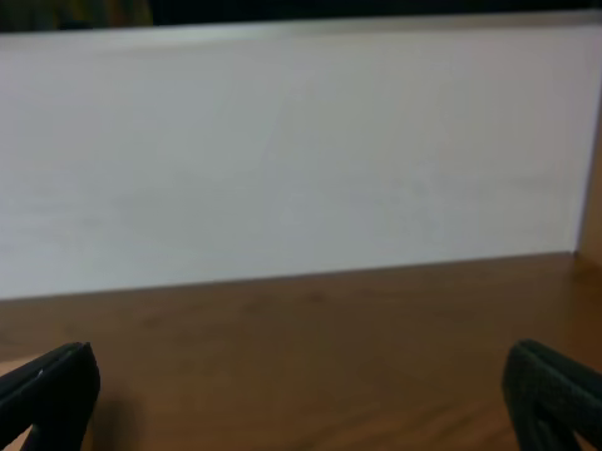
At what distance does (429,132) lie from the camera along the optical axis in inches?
24.34

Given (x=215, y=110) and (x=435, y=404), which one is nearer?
(x=435, y=404)

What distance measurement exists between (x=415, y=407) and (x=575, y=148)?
0.520 m

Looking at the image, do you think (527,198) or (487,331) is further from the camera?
(527,198)

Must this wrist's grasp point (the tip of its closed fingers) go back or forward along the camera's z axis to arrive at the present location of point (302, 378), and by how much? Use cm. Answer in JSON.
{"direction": "forward", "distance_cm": 33.0}

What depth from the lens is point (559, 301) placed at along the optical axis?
0.559m

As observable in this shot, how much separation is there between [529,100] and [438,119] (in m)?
0.145

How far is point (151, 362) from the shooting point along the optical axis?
1.496ft

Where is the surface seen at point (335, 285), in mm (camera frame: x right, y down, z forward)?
(52, 91, 625)

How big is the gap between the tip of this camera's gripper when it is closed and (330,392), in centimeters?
33.7

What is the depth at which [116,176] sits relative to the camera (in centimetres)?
57.9

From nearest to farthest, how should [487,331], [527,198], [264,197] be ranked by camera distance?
[487,331], [264,197], [527,198]

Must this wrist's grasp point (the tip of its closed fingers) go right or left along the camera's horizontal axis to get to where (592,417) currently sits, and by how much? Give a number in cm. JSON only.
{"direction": "right", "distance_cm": 5.2}

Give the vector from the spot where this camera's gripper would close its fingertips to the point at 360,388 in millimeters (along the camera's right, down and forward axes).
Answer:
(62, 129, 314)

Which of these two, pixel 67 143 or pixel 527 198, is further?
pixel 527 198

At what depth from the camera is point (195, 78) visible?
55.3 centimetres

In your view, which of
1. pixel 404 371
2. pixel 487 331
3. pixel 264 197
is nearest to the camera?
pixel 404 371

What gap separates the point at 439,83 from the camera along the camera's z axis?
23.54 inches

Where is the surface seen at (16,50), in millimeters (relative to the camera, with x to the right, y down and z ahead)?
(-371, -229, 515)

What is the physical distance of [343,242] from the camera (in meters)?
0.655

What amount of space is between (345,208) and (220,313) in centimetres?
24.7

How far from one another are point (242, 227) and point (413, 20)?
0.386m

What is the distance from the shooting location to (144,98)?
0.553 metres

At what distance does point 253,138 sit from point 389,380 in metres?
0.367

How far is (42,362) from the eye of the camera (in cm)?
7.8

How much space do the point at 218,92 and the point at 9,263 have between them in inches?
16.06

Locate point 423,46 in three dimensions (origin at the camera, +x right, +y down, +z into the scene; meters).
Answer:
(0.173, -0.254, 0.580)
